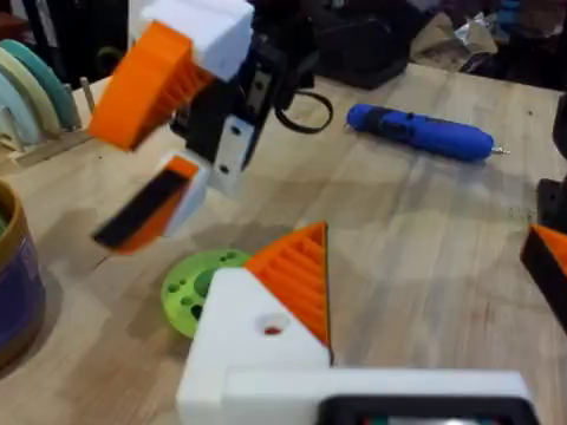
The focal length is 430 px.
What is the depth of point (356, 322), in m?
0.36
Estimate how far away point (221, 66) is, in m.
0.23
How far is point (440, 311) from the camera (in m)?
0.37
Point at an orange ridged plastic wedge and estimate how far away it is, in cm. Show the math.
Location: (156, 83)
Opposite edges: (95, 137), (191, 42)
Span in the image = sqrt((191 - 95)^2 + (137 - 42)^2) = 135 px
Actual span ≈ 6.2 cm
Distance from the camera = focal length * actual span / span in the image = 430 * 6.2 / 135 = 19.7 cm
